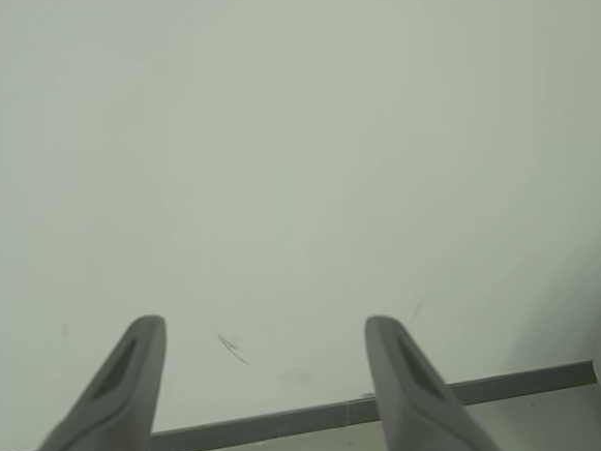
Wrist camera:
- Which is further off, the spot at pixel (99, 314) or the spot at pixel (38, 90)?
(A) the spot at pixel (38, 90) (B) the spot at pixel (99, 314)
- B
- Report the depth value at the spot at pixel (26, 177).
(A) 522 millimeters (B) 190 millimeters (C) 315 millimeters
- A
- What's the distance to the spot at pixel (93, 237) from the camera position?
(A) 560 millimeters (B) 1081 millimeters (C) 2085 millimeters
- A
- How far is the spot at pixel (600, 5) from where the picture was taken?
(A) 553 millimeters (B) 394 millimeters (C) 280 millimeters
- A
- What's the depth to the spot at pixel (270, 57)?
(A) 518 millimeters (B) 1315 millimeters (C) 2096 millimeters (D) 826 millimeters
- A
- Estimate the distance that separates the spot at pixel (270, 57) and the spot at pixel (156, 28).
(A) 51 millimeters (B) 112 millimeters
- B
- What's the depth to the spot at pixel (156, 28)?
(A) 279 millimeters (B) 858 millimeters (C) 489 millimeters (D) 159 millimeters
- C
